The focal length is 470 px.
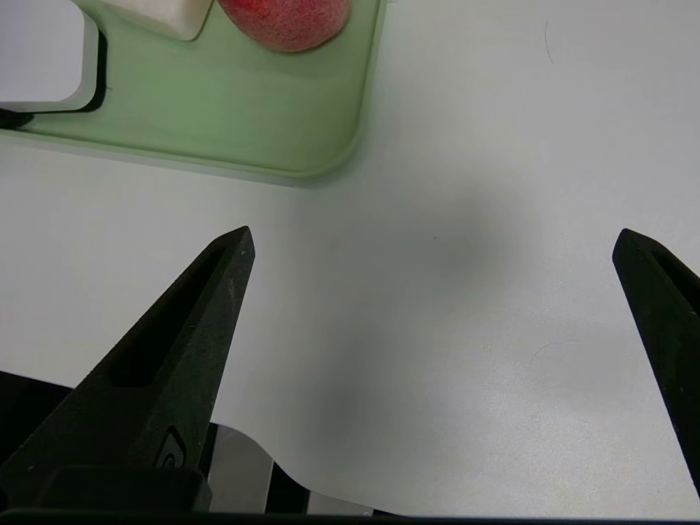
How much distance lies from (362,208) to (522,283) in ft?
0.310

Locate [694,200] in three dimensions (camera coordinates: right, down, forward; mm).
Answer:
(173, -31, 223)

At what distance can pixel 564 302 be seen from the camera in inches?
9.23

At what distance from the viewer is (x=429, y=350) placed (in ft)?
0.816

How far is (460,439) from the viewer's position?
24.2 centimetres

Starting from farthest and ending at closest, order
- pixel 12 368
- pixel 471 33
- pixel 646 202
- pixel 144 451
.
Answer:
pixel 12 368
pixel 471 33
pixel 646 202
pixel 144 451

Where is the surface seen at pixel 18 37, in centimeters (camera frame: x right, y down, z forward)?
(-18.3, -12.5, 27.8)

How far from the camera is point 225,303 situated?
0.106 metres

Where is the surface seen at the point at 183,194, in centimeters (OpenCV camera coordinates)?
(-9.7, -4.0, 28.6)

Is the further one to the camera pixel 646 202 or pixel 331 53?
pixel 331 53

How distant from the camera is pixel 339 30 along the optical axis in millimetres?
267

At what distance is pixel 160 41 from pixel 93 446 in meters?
0.285

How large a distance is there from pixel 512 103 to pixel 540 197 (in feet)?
0.174

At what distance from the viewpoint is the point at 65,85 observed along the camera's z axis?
27.4 cm

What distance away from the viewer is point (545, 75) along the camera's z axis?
24.3 centimetres

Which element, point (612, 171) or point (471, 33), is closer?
point (612, 171)

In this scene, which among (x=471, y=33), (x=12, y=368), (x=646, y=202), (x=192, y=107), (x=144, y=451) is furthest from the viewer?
(x=12, y=368)

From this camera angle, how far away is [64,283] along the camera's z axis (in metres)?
0.300

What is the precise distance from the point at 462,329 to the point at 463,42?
0.510 ft

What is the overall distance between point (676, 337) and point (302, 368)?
20.6 cm

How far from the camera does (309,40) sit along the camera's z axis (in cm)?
24.5

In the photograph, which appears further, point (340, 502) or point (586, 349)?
point (340, 502)

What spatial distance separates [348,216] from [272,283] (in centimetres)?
5.7
